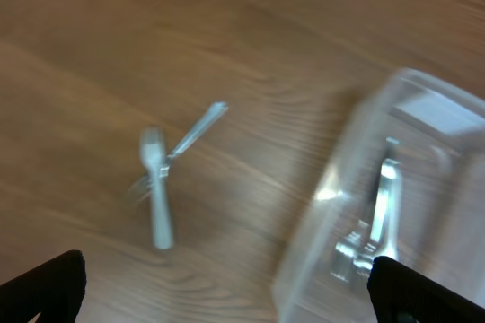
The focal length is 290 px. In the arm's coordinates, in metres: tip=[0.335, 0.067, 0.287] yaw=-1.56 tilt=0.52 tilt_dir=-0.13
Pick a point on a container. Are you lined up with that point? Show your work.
Container: pixel (453, 131)
Going straight down, the gripper lands at: (209, 201)
Gap right in the picture ~ 0.312 m
Gap up in the picture ~ 0.095 m
Picture right, in the arm's axes = (cos(yaw), sin(yaw)) = (cos(-1.56), sin(-1.56)) = (0.011, -1.000)
Picture up, in the arm's axes = (-sin(yaw), cos(yaw)) = (1.000, 0.011)
Move = gap right * picture right + gap up * picture up = 0.312 * (0.011, -1.000) + 0.095 * (1.000, 0.011) = (0.098, -0.311) m
New position = tip + move = (0.335, 0.067) + (0.098, -0.311) = (0.433, -0.244) m
Distance to move = sqrt(0.098**2 + (-0.311)**2) = 0.326 m
Lined up (within 0.02 m)? 0.326 >= 0.02, so no
